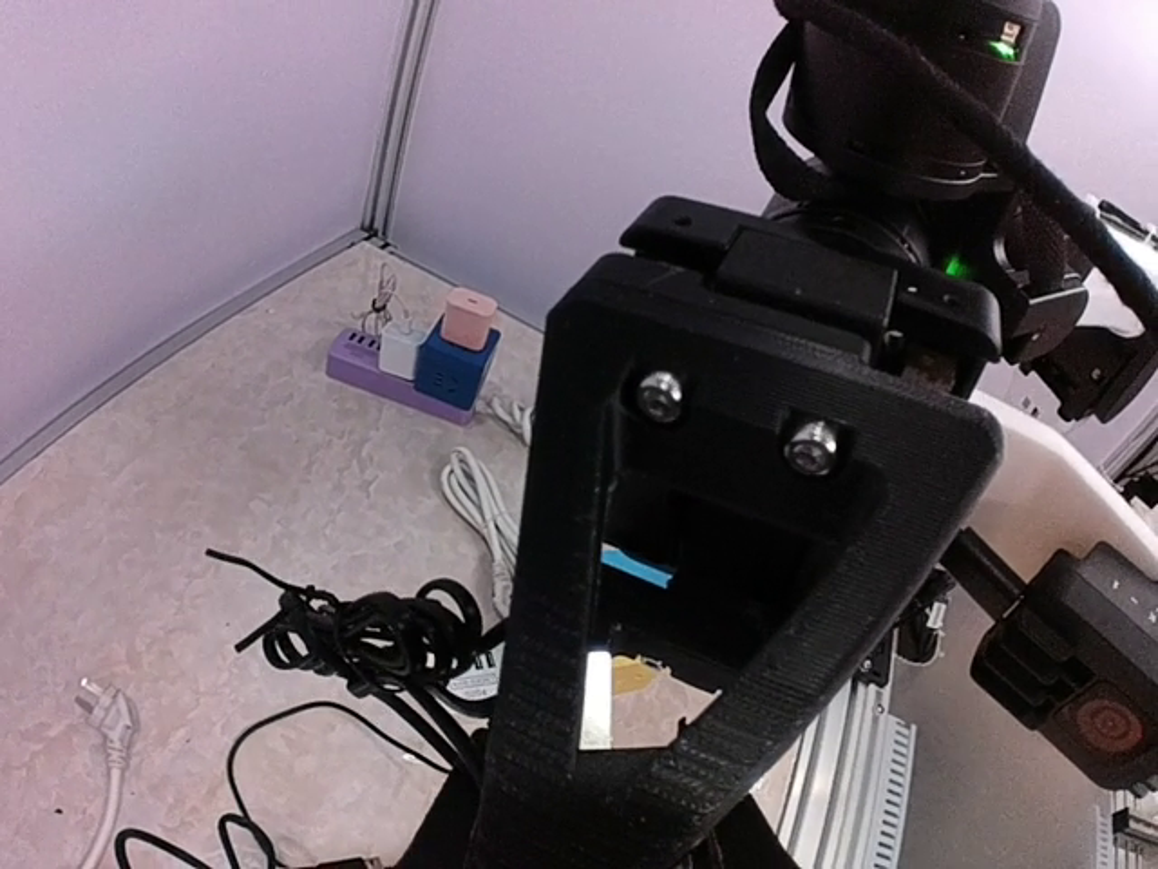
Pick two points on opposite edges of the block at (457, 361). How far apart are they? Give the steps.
True size: about 6.3 cm
Edges: (422, 348), (486, 372)
Size in pixels = sqrt((486 - 422)^2 + (372 - 348)^2) = 68 px
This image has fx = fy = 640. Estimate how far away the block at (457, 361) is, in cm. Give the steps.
Depth = focal length * true size / size in pixels = 640 * 6.3 / 68 = 59.3 cm
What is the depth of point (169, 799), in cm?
30.9
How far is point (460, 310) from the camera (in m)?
0.54
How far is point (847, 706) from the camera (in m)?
0.53
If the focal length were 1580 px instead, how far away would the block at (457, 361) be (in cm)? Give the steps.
Depth = focal length * true size / size in pixels = 1580 * 6.3 / 68 = 146.4 cm
